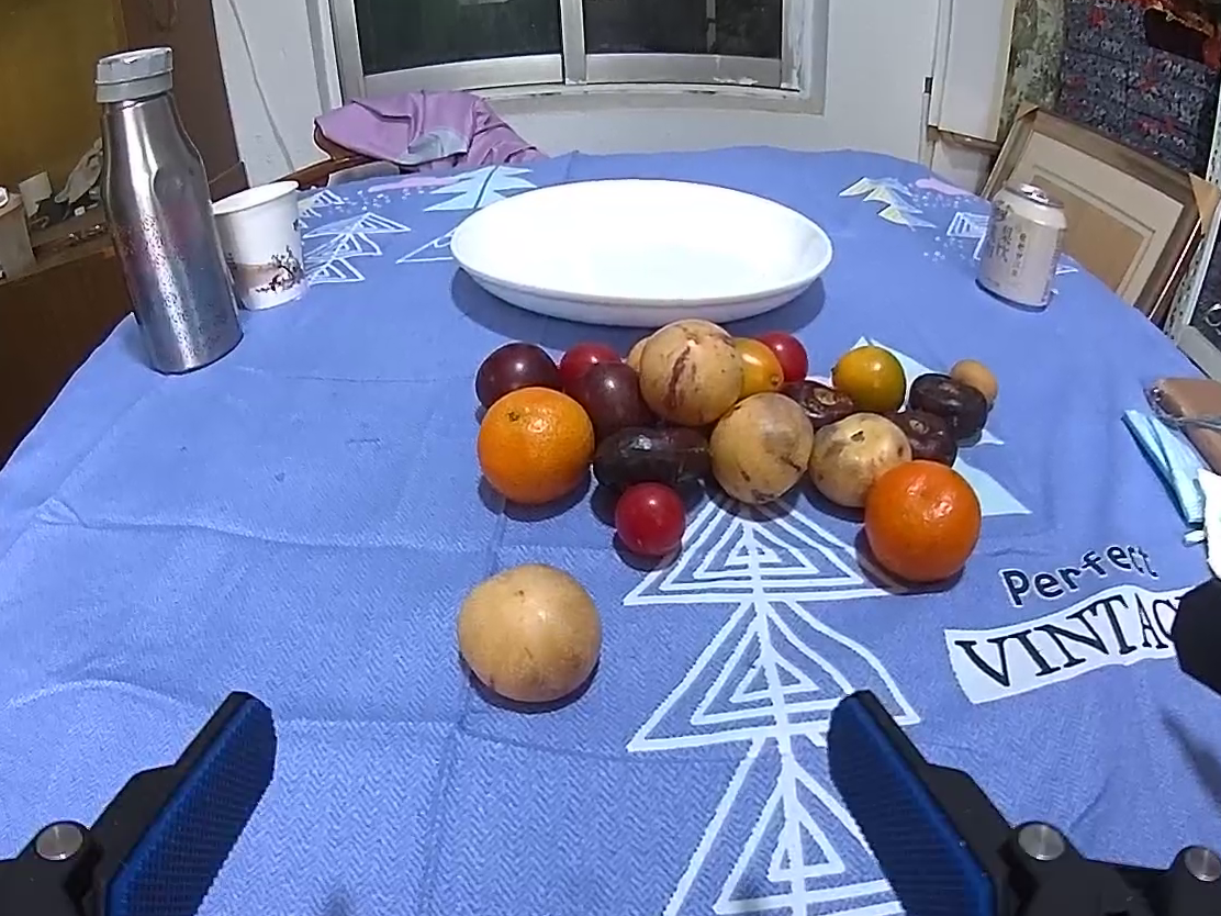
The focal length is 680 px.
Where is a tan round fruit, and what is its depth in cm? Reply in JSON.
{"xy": [526, 628], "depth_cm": 20.1}
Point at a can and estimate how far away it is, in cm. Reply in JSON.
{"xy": [1020, 252], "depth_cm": 39.5}
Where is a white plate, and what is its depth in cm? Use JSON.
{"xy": [593, 252], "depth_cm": 47.5}
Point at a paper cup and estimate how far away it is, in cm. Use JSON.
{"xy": [258, 221], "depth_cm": 41.7}
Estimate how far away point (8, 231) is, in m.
0.922
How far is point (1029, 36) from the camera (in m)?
1.052
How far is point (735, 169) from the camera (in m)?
0.651
